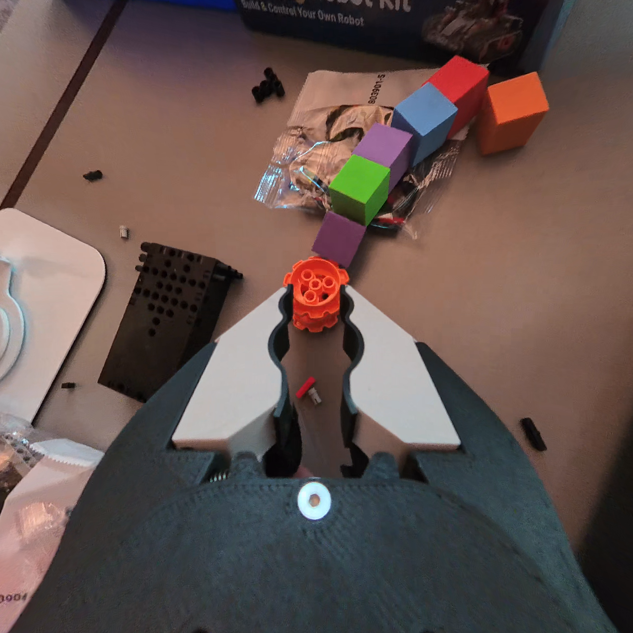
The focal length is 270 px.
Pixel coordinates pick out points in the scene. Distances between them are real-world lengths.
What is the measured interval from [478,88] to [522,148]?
4.8cm

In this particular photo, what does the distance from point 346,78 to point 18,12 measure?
0.44 metres

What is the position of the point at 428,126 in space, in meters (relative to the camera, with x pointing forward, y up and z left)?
(0.147, 0.105, -0.062)

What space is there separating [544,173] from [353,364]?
0.18 metres

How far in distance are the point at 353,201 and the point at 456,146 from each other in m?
0.09

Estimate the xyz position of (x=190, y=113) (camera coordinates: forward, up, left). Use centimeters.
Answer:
(23.4, 17.9, 11.1)

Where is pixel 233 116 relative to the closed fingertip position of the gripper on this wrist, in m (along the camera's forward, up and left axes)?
(0.071, 0.152, 0.070)

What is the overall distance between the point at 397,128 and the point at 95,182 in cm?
26.8

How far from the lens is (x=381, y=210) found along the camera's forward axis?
0.566 feet

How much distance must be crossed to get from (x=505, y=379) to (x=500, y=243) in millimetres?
82

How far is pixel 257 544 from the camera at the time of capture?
1.73 inches

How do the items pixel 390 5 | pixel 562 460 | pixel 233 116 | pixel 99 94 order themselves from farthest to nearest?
pixel 99 94 > pixel 233 116 > pixel 390 5 > pixel 562 460

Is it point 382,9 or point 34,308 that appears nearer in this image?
point 382,9

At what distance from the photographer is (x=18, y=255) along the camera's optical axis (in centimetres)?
24.7

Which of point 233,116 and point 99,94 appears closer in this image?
point 233,116

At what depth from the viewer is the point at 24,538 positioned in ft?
0.53

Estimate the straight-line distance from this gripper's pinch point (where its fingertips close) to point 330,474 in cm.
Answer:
11.4

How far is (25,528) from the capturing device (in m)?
0.16

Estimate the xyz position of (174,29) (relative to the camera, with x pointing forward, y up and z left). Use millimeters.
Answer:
(254, 274, 136)

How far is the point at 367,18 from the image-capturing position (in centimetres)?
18.1

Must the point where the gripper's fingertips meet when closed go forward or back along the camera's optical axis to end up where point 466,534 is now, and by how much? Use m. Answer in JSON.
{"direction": "back", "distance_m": 0.107}

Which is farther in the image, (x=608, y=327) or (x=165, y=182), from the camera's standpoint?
(x=165, y=182)

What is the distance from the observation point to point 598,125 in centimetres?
16.1

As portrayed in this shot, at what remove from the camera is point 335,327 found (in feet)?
0.58

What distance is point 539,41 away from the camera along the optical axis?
0.502ft

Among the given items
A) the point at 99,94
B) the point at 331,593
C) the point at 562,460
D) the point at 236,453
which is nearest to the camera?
the point at 331,593

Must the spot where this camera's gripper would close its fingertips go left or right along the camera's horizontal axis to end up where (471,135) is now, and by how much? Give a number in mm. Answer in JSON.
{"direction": "right", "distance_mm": 103}
